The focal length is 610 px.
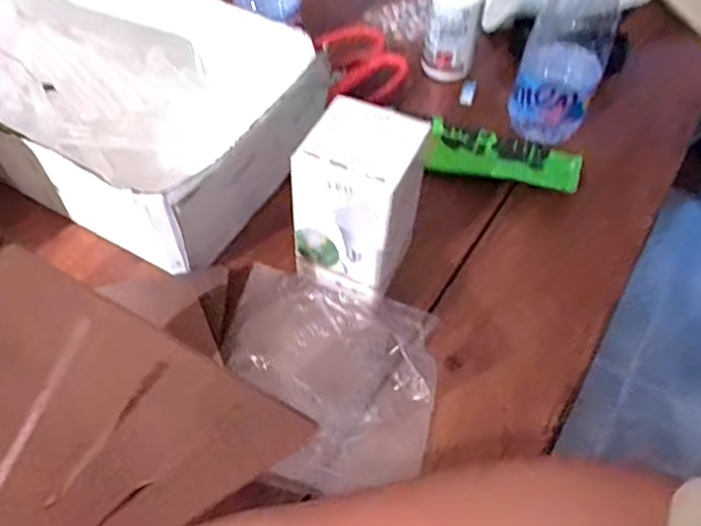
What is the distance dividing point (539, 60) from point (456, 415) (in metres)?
0.306

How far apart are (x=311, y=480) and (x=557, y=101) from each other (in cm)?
36.4

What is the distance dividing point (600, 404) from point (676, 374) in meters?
0.155

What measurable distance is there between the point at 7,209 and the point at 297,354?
287 mm

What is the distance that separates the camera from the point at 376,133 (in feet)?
1.234

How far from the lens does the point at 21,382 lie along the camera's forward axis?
19.4cm

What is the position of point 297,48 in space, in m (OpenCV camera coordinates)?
(-0.042, -0.171, 0.486)

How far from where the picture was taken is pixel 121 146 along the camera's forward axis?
1.694ft

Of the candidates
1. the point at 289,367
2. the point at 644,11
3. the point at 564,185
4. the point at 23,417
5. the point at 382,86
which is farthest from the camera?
the point at 644,11

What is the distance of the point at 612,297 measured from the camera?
465 mm

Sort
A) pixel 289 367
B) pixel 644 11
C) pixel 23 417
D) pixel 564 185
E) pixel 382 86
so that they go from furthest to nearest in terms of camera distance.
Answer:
pixel 644 11
pixel 382 86
pixel 564 185
pixel 289 367
pixel 23 417

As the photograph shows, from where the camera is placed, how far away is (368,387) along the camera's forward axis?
39.8 cm

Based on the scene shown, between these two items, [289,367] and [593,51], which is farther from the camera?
[593,51]

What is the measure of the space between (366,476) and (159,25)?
441 mm

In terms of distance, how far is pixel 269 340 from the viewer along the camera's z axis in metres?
0.411

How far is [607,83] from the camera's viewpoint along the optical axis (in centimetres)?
64.9

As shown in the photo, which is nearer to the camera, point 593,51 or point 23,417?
point 23,417

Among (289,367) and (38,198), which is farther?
(38,198)

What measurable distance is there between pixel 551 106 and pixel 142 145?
0.349 m

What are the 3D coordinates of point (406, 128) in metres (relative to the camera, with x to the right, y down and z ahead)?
(0.034, -0.083, 0.379)

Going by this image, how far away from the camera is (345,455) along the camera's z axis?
1.230ft

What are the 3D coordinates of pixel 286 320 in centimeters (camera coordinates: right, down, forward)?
(-4.5, 4.0, 42.1)

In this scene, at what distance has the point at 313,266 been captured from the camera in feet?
1.429
